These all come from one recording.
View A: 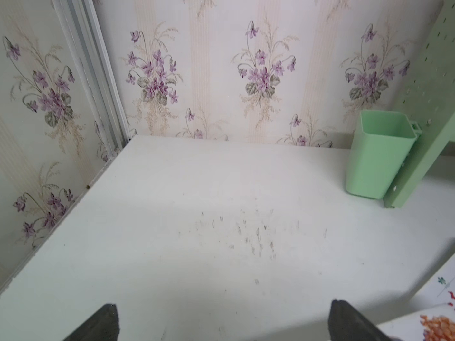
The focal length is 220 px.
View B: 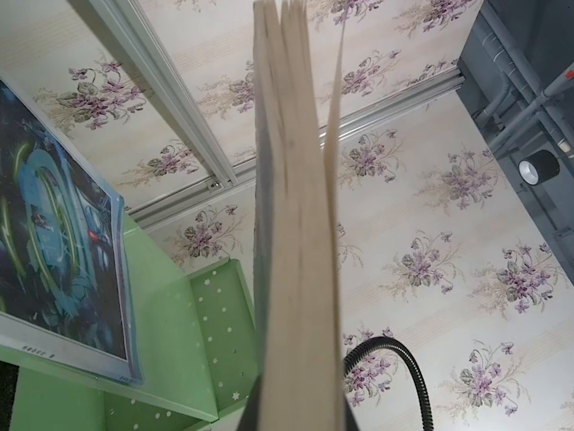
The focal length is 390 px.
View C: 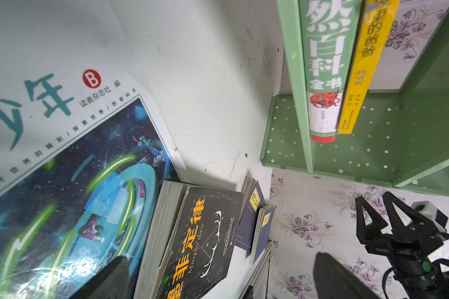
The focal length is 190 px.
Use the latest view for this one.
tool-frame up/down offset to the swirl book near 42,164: up: 3.4cm
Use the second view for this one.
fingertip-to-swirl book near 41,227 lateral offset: left: 17.6cm
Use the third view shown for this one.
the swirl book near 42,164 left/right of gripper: left
